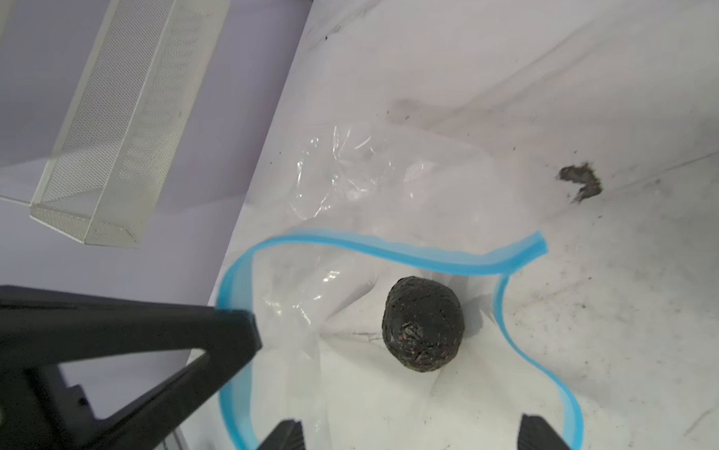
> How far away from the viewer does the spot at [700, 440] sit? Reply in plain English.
The spot at [700, 440] lies at roughly 5.8 inches from the camera.
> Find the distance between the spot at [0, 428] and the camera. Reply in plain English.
The range from the camera to the spot at [0, 428] is 4.0 inches.
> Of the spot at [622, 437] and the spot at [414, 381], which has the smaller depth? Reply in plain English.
Of the spot at [414, 381] and the spot at [622, 437], the one nearer the lens is the spot at [622, 437].
